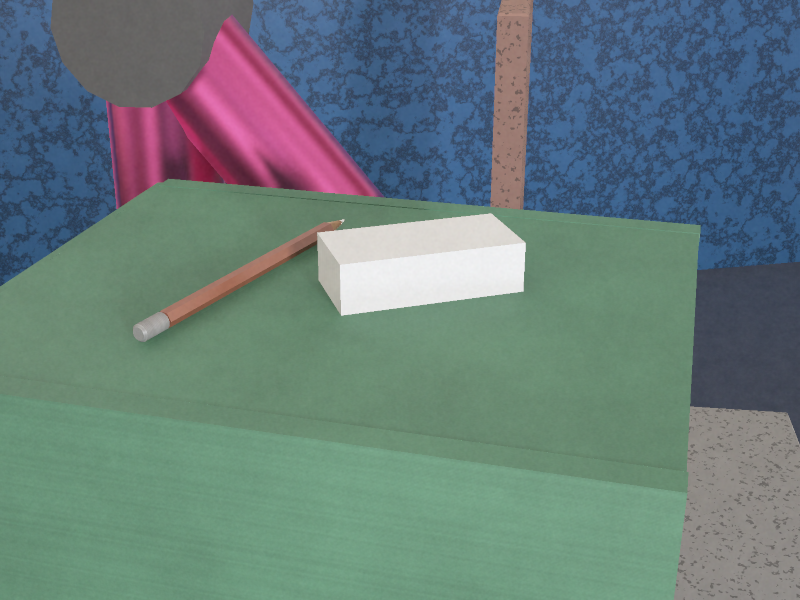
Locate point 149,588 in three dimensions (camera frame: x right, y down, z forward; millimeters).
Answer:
(-90, 104, 392)

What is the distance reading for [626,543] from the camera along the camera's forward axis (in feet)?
1.087

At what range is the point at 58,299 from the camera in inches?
17.59

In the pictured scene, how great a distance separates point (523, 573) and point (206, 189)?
30.6 centimetres

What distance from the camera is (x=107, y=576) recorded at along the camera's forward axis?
1.295 ft

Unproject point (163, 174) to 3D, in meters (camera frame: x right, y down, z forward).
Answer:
(-0.154, -0.082, 0.710)

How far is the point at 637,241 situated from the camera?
50.7cm

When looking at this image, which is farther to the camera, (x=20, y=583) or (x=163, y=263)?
(x=163, y=263)

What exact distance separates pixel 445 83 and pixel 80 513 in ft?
11.557

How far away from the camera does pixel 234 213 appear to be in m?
0.542

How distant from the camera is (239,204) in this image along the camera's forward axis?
1.819ft

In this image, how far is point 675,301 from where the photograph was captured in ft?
1.459

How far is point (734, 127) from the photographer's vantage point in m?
4.088

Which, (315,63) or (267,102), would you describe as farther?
(315,63)

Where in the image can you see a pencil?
[228,283]

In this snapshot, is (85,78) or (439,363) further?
(85,78)

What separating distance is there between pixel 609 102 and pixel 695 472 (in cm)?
280.3

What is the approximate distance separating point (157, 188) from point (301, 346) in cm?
20.8
